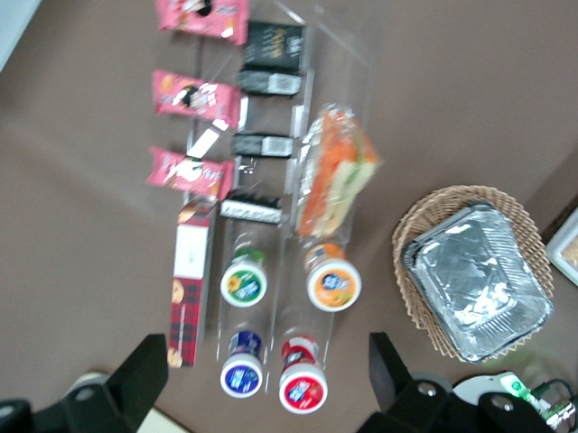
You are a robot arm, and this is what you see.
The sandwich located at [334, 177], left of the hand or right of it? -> right
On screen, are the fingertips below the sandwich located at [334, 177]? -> yes
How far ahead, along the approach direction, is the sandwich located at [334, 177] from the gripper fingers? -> around 19.0 centimetres
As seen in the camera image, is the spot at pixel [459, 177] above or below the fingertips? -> above
